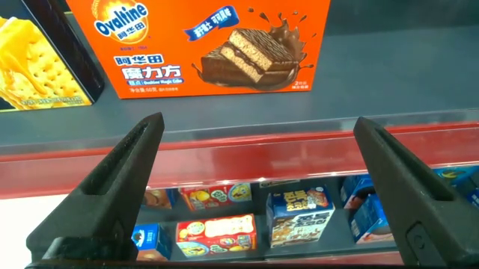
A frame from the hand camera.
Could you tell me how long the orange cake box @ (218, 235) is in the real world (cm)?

13.6 cm

